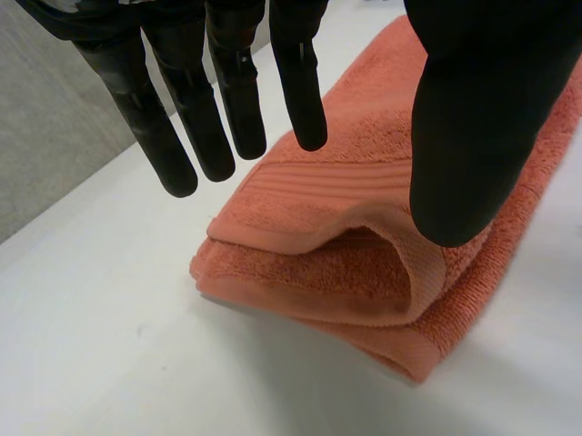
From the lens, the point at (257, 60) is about 743 millimeters away.
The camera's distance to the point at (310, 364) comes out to 192 millimeters.
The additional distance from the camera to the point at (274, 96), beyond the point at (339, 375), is 324 millimeters.
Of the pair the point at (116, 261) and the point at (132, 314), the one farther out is the point at (116, 261).
